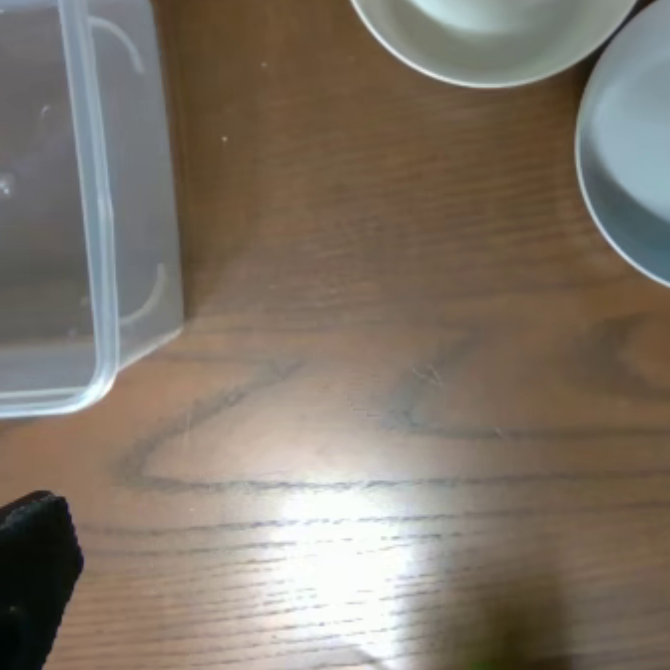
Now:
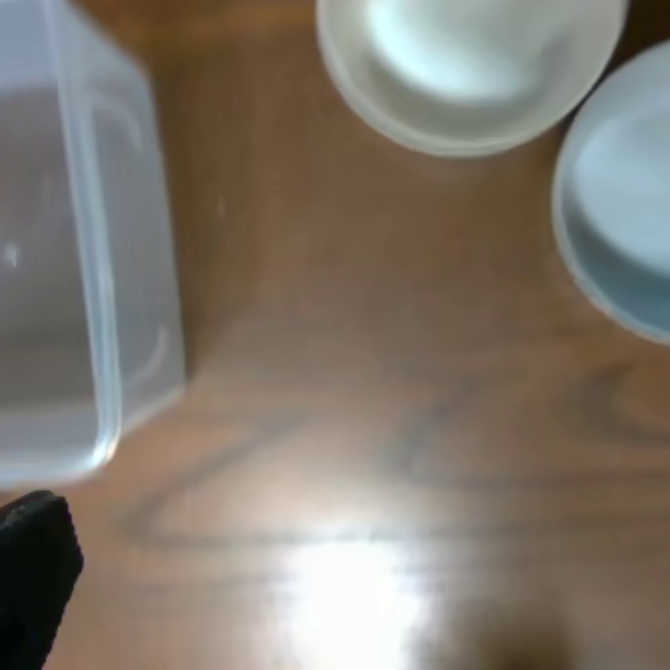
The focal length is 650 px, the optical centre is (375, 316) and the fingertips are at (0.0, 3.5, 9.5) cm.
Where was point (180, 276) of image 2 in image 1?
[181, 211]
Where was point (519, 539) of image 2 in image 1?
[516, 492]
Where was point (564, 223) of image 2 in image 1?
[581, 170]
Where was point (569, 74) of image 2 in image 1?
[596, 10]
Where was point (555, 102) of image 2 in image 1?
[580, 40]
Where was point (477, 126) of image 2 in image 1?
[496, 63]
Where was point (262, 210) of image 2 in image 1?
[268, 142]
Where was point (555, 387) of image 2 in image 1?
[563, 338]
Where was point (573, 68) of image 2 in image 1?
[600, 4]
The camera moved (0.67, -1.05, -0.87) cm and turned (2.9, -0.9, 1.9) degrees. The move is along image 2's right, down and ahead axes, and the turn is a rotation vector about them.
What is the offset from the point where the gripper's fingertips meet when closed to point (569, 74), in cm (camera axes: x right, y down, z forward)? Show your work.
Same point in image 1: (596, 10)
Lens distortion: small
Without the rotation = (596, 10) rotated by (-2.9, 0.9, -1.9) degrees = (593, 41)
Parallax in y = 41 - 74 = -33 px
Pixels from centre = 41 - 316 = -275 px
Depth = (focal length × move down - pixels from centre × move ahead) / parallax = (650 × (-1.05) - (-275) × (-0.87)) / (-33) = (-682.5 - 239.25) / (-33) = -921.75 / (-33) = 27.9 cm
Right of the camera = (x - centre x) × depth / focal length = (569 - 375) × 27.9 / 650 = 8.3 cm
Down from the camera = (y - centre y) × depth / focal length = (74 - 316) × 27.9 / 650 = -10.4 cm
Offset = (right, down, depth) - fingertips = (8.3, -10.4, 27.9) - (0.0, 3.5, 9.5) = (8.3, -13.9, 18.4) cm
Between the fingers? no
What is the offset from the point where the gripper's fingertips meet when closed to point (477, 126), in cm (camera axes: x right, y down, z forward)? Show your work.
Same point in image 1: (496, 63)
Lens distortion: small
Without the rotation = (496, 63) rotated by (-2.9, 0.9, -1.9) degrees = (496, 96)
Parallax in y = 96 - 126 = -30 px
Pixels from centre = 96 - 316 = -220 px
Depth = (focal length × move down - pixels from centre × move ahead) / parallax = (650 × (-1.05) - (-220) × (-0.87)) / (-30) = (-682.5 - 191.4) / (-30) = -873.9 / (-30) = 29.1 cm
Right of the camera = (x - centre x) × depth / focal length = (477 - 375) × 29.1 / 650 = 4.6 cm
Down from the camera = (y - centre y) × depth / focal length = (126 - 316) × 29.1 / 650 = -8.5 cm
Offset = (right, down, depth) - fingertips = (4.6, -8.5, 29.1) - (0.0, 3.5, 9.5) = (4.6, -12.0, 19.6) cm
Between the fingers? no
